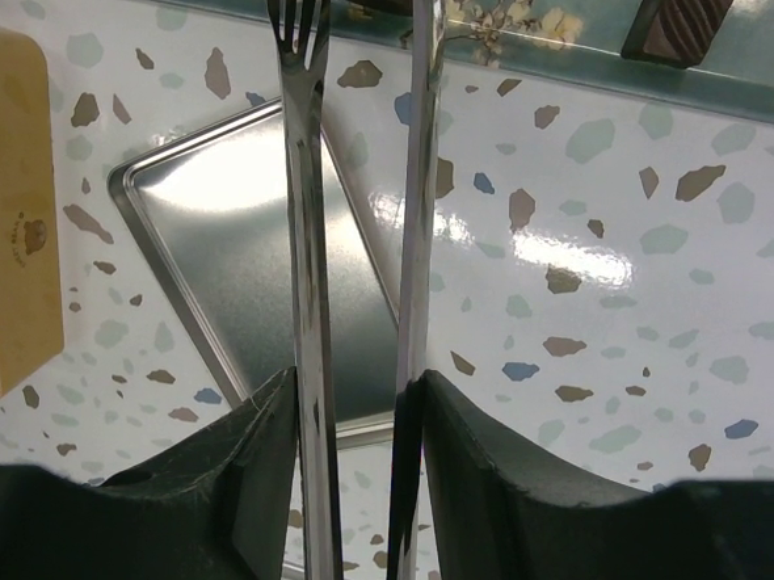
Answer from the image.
Which direction should the gripper move sideways to give the chocolate at column 673, row 30 a wide berth?
Answer: left
is the teal tray at column 568, row 40 left of the gripper? Yes or no?
Answer: no
